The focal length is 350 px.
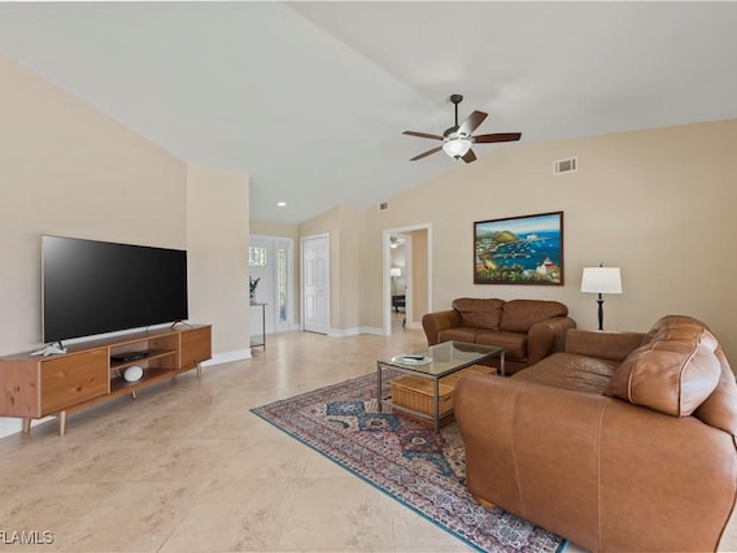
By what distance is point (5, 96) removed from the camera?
2.67m

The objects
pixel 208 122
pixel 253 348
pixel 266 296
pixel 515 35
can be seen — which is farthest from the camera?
pixel 266 296

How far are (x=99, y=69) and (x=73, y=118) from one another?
61cm

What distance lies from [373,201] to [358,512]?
18.8 ft

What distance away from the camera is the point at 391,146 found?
4.63m

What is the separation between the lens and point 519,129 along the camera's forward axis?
4.14 meters

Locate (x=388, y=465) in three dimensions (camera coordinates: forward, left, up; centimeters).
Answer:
(218, -13, -117)

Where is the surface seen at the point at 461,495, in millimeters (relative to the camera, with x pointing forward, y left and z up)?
(1843, -494, -1160)

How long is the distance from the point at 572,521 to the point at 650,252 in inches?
145

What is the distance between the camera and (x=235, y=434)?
2.67m

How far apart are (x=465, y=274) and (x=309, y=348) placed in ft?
9.18

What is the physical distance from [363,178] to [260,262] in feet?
9.44

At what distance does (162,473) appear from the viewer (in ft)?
7.10

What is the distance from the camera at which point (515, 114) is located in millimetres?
3751

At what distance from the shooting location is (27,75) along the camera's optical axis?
110 inches

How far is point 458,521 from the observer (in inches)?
65.5

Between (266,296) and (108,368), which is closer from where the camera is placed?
(108,368)

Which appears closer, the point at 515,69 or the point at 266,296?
the point at 515,69

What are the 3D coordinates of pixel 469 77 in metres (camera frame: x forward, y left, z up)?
(3.01, -0.88, 1.73)

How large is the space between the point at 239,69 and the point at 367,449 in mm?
3106

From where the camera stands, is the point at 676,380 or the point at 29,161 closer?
the point at 676,380

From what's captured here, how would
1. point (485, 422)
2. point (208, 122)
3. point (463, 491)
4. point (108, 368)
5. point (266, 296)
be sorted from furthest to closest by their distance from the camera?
point (266, 296), point (208, 122), point (108, 368), point (463, 491), point (485, 422)

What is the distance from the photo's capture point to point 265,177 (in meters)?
5.09
